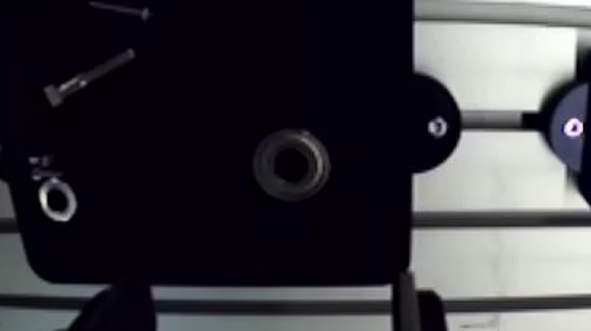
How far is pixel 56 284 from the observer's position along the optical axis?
328 millimetres

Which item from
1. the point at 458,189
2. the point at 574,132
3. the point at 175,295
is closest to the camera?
the point at 574,132

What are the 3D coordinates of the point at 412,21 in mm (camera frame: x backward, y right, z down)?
(-249, 48, -62)

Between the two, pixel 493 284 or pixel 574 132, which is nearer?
pixel 574 132

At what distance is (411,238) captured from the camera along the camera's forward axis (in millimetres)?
292

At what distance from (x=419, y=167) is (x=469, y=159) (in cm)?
2.7

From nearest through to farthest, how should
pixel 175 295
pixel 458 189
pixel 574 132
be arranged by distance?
pixel 574 132 → pixel 458 189 → pixel 175 295

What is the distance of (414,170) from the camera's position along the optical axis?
0.269 m

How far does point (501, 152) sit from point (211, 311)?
172 mm

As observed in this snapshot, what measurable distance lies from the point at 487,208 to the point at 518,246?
0.028 meters

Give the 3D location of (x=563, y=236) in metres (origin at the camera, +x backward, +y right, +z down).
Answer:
(-0.282, 0.134, 0.034)

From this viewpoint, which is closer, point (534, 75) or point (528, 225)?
point (534, 75)

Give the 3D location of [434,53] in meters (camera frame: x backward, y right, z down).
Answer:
(-0.261, 0.061, -0.050)

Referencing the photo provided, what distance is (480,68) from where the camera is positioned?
0.260 m

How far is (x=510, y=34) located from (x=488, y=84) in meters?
0.025

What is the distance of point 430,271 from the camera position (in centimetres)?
29.7

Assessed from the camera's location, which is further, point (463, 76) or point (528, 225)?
point (528, 225)

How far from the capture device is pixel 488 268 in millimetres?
292

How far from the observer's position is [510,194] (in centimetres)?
27.8

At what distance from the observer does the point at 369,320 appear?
31.1cm

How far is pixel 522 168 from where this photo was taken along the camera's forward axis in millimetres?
273

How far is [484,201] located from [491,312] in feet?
0.214

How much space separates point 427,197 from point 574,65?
0.094 m
